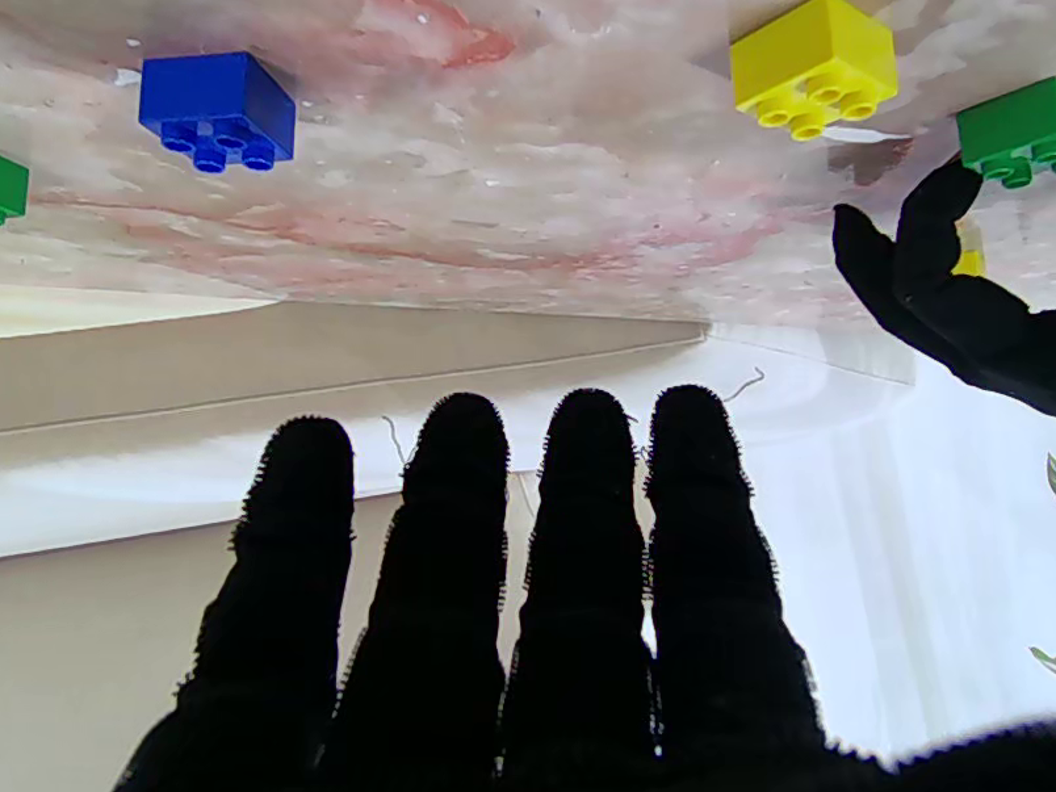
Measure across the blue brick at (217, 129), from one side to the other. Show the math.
True span: about 3.5 cm
Edge pixels: (215, 55), (219, 173)
Span in pixels = sqrt((219 - 215)^2 + (173 - 55)^2) = 118 px
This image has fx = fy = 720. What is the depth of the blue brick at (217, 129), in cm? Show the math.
Distance from the camera = focal length * true span / span in pixels = 720 * 3.5 / 118 = 21.4 cm
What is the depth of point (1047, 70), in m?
0.223
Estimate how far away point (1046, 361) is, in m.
0.245
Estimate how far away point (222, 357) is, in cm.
48.2
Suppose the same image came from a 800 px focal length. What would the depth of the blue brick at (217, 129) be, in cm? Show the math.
Distance from the camera = focal length * true span / span in pixels = 800 * 3.5 / 118 = 23.7 cm
